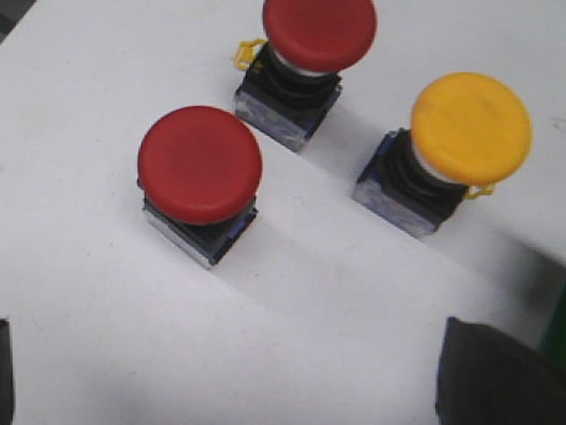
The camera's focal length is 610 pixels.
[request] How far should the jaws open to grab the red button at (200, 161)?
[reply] 3.7 centimeters
